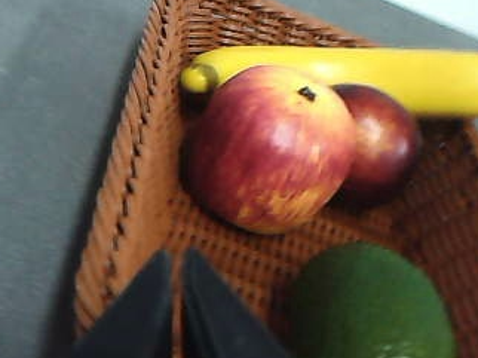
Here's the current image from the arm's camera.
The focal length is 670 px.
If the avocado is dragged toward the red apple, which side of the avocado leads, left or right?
left
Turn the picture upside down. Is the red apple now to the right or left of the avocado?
right
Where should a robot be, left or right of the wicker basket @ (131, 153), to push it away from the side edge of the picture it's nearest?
left
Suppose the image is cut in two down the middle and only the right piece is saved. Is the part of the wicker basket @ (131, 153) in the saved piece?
no
